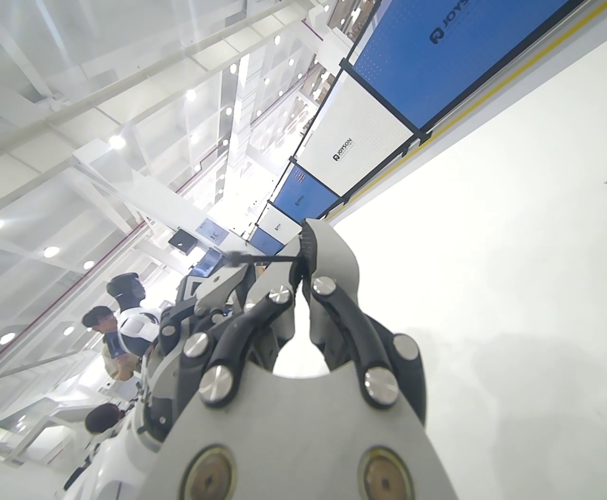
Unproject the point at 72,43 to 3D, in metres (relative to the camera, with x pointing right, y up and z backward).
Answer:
(-4.335, 3.632, -3.788)

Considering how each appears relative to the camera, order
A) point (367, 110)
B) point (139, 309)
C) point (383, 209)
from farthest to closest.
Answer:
point (367, 110), point (139, 309), point (383, 209)

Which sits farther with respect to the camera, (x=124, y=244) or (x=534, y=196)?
(x=124, y=244)

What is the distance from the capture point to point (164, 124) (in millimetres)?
5553

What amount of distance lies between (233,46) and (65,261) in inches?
284.72

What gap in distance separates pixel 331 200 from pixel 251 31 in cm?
648.7

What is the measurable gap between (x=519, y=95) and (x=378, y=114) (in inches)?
43.27

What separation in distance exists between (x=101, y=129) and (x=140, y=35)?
2.230 m

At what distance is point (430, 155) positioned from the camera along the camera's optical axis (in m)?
1.789

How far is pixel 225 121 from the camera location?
7.004 m

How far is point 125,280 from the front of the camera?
55.14 inches

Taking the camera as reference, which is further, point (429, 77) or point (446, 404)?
point (429, 77)

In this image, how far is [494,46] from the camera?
5.023ft

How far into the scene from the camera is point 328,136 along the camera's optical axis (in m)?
2.506

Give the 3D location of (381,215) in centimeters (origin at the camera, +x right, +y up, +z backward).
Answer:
(15.7, 5.2, -44.7)

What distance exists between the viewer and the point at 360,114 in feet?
7.218

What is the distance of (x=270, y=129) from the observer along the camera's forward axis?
7429 millimetres

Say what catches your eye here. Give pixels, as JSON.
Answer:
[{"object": "thin black plastic zip tie", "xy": [267, 258]}]
